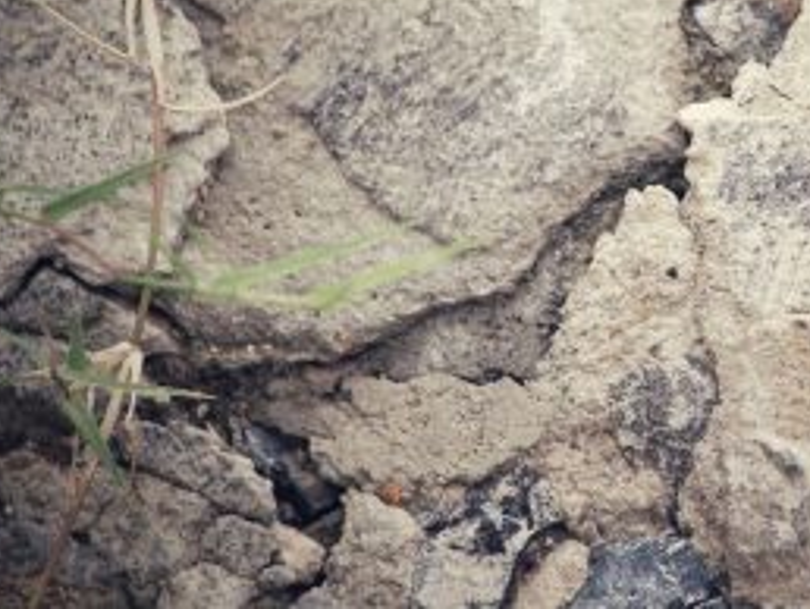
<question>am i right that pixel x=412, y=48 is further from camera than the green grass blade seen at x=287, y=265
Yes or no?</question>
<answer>Yes.</answer>
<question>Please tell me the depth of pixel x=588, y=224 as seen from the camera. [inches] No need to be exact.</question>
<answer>19 inches.</answer>
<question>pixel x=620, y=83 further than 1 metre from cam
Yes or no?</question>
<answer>No.</answer>
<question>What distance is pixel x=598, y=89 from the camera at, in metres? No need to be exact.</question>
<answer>0.48 metres.</answer>
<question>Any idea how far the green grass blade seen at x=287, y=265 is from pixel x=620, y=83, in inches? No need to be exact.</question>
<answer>6 inches.</answer>
